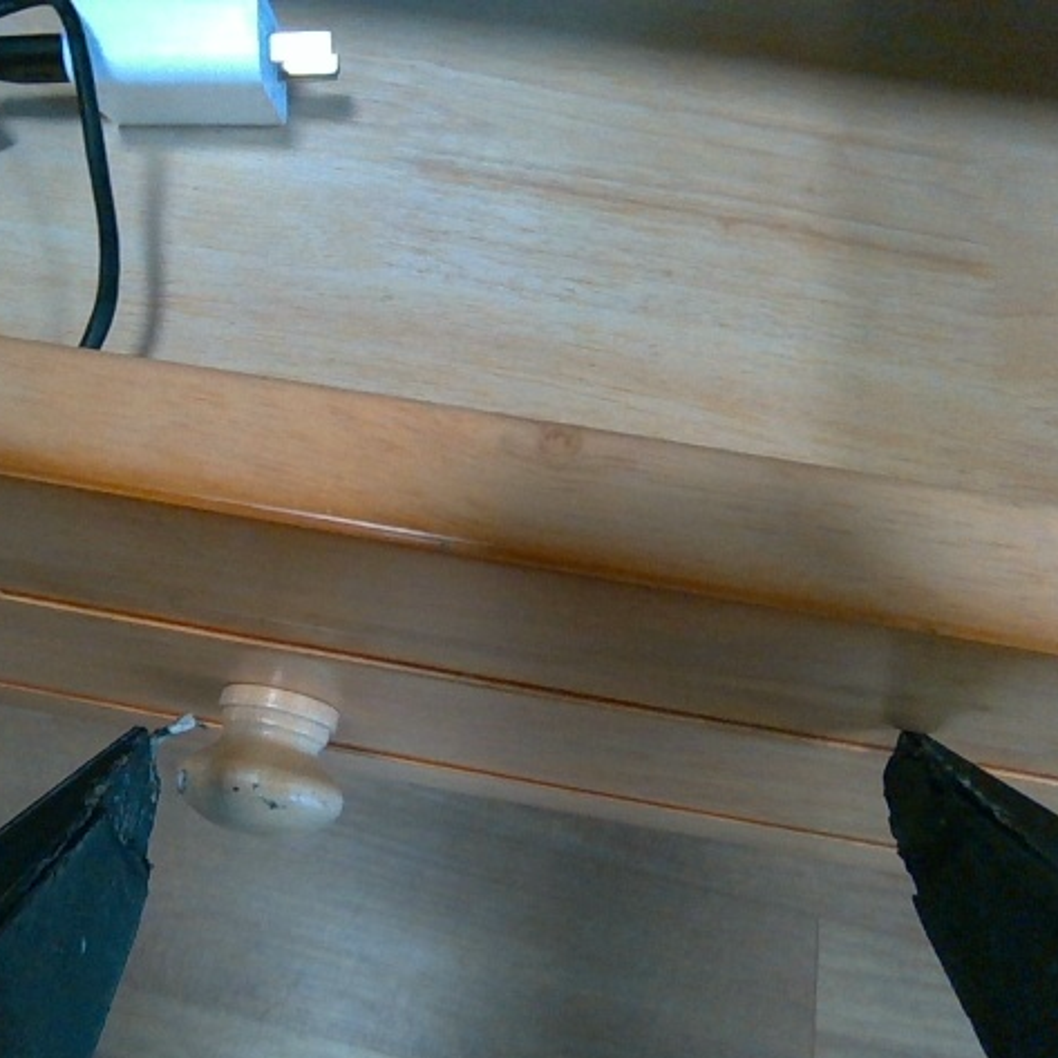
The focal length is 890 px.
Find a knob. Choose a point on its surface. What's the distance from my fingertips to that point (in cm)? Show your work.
Where the fingertips would meet: at (504, 748), depth ≈ 10.0 cm
Knob: at (260, 763), depth ≈ 10.7 cm
Forward = object depth - fingertip depth = 10.7 - 10.0 = 0.7 cm
Right of the fingertips ≈ -2.9 cm
Down from the fingertips ≈ 0.3 cm
Total distance = √(forward² + right² + down²) = √(0.7² + (-2.9)² + 0.3²) = 3.0 cm
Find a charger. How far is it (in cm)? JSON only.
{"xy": [177, 54], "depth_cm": 19.0}
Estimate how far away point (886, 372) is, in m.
0.195
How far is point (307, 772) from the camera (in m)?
0.111
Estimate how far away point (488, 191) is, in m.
0.208
